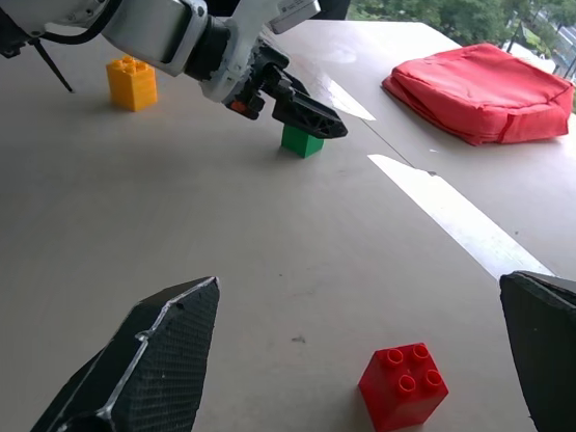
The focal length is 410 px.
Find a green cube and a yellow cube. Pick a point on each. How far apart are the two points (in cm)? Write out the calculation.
Green cube: at (303, 139), depth ≈ 39.4 cm
Yellow cube: at (132, 82), depth ≈ 38.8 cm
Gap across the image ≈ 17.2 cm
Depth gap = 39.4 − 38.8 = 0.6 cm
Straight-line distance = √(gap across the image² + depth gap²) = √(17.2² + 0.6²) = 17.2 cm
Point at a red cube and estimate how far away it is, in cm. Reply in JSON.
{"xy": [406, 386], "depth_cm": 20.1}
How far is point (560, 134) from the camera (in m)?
0.531
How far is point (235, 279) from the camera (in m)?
0.276
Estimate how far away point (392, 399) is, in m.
0.198
